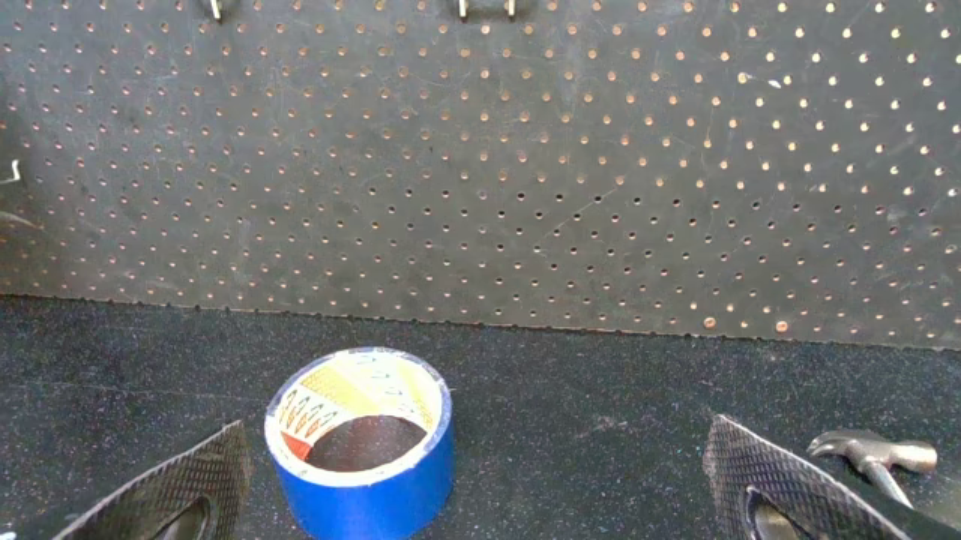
[request] Is the hammer at (874, 452) right of the gripper or left of it?
[reply] right
[request] gap between jaw tips and the tape at (362, 440), in cm? Roughly is fine.
[reply] 19 cm
